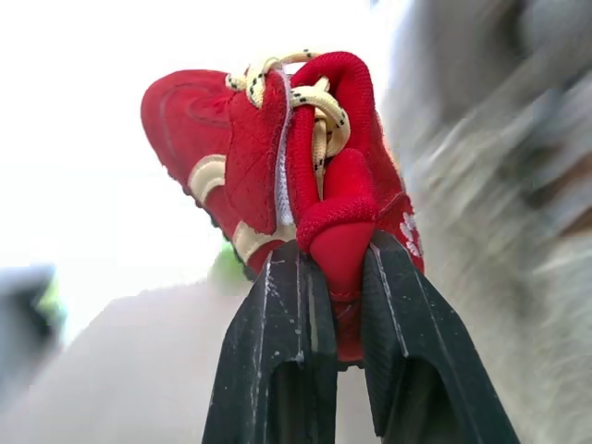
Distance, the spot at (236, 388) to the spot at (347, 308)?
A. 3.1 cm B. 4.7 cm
A
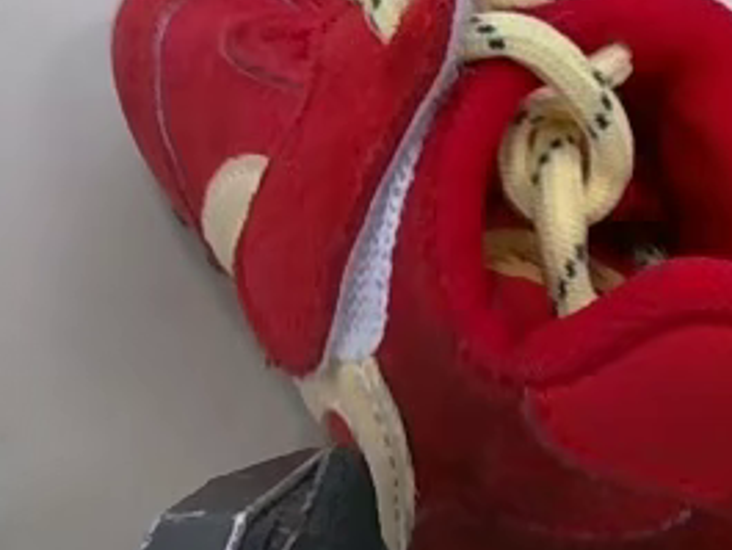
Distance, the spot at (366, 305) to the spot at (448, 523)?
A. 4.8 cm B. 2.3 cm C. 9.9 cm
B
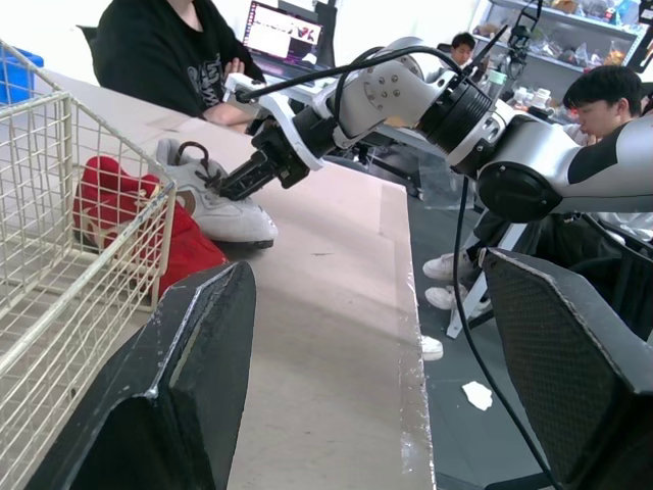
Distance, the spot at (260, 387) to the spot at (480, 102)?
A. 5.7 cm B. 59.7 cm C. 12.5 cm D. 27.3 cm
D
